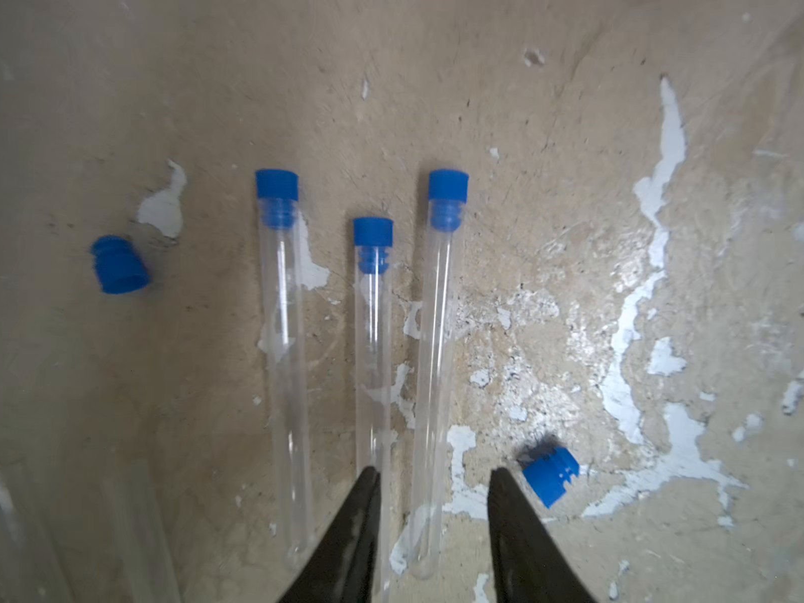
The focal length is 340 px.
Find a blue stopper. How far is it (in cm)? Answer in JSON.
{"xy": [120, 269], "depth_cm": 14.0}
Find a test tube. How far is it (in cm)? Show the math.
Position in the image: (277, 183)
Opposite edges: (277, 170), (294, 567)
Apparent size = √((294 - 277)² + (567 - 170)²) = 397 px
True size ≈ 16.6 cm
Distance from the camera = focal length × true size / apparent size = 340 × 16.6 / 397 = 14.2 cm
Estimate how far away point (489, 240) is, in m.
0.14
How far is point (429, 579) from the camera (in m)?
0.15
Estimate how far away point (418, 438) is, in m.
0.15
